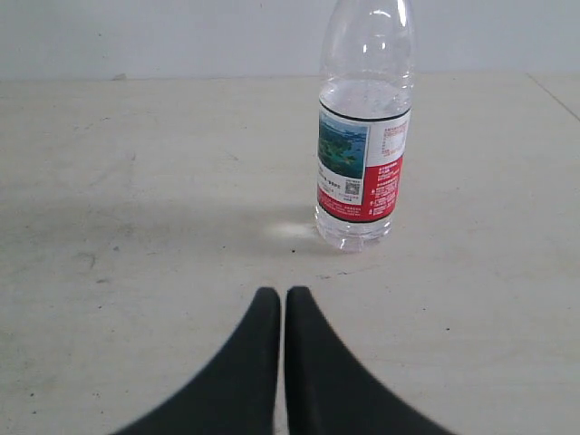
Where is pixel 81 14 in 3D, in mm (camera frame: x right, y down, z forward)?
(-277, -248, 602)

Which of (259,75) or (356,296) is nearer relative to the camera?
(356,296)

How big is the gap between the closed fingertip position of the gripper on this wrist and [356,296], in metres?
0.223

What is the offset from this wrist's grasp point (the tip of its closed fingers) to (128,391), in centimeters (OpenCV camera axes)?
(-9.9, 8.7, 15.9)

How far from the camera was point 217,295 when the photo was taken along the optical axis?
33.7 cm

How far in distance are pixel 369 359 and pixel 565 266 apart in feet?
0.598

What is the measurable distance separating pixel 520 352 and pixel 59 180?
43.6 cm

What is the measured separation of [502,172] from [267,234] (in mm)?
252

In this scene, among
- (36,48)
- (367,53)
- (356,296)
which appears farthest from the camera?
(36,48)

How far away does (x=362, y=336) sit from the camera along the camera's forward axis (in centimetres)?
30.7

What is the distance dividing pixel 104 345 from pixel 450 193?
1.070 ft

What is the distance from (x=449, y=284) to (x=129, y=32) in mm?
528

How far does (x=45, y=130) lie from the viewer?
54.3cm

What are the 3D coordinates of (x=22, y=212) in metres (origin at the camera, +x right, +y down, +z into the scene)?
(-0.248, 0.012, 0.419)

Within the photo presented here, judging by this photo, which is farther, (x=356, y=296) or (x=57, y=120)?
(x=57, y=120)

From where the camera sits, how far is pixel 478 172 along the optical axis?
459 mm

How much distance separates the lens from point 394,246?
0.376 m

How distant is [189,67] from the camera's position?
65.0 cm

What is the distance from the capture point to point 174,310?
12.90 inches

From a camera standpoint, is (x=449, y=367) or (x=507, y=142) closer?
(x=449, y=367)

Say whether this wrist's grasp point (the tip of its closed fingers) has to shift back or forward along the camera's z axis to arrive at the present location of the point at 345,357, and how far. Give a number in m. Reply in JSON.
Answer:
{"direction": "back", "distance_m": 0.037}

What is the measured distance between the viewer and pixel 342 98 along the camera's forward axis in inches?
11.52

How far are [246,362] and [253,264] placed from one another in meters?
0.283

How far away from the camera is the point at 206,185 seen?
1.477 feet

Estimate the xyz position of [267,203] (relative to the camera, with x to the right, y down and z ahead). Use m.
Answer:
(-0.020, 0.004, 0.425)

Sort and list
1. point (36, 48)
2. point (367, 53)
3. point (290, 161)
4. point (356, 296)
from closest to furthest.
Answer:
point (367, 53) → point (356, 296) → point (290, 161) → point (36, 48)

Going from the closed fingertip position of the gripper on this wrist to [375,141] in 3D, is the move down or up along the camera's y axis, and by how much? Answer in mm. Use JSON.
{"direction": "up", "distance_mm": 71}
